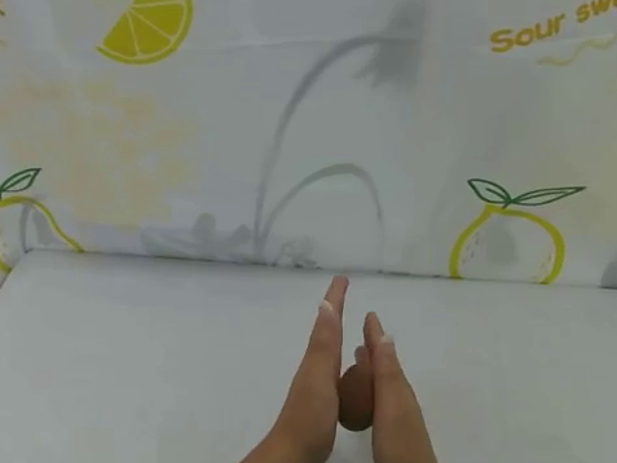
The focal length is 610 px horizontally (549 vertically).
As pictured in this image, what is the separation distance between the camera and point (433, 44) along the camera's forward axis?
563 mm

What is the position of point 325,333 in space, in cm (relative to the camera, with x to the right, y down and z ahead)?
(1.1, 7.8, 43.3)

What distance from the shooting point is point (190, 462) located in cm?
60.4

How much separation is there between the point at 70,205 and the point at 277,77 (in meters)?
0.328

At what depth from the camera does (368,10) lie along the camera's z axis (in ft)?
1.743

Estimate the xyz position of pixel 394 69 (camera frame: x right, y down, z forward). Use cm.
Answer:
(8.1, -17.2, 58.1)

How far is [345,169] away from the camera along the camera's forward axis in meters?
0.670

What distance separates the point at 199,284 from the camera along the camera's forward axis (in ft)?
2.625

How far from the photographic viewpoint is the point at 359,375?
0.513 metres

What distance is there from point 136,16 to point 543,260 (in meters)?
0.560

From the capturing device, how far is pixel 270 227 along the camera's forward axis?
72.2 centimetres

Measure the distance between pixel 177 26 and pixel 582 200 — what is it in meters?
0.479

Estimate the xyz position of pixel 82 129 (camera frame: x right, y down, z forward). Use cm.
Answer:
(-24.4, -12.2, 63.1)

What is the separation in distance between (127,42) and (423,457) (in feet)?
1.502

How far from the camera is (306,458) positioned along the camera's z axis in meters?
0.437

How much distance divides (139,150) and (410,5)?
1.051 ft

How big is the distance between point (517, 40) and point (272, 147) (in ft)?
0.840

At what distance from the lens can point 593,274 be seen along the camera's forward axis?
0.775 meters
